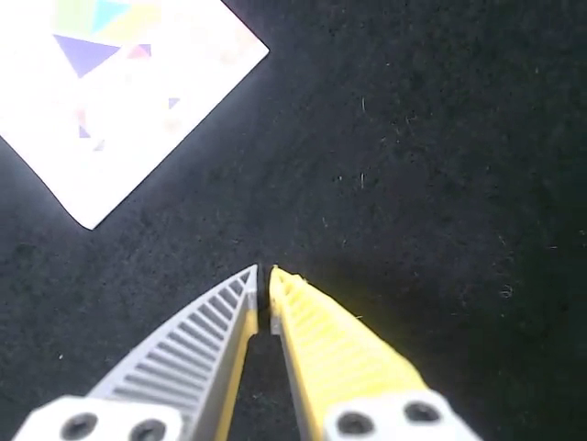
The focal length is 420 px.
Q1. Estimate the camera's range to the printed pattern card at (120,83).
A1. 6.5 inches

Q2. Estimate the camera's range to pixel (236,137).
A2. 6.4 inches

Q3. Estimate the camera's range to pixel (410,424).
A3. 2.8 inches

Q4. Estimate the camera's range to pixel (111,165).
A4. 6.5 inches

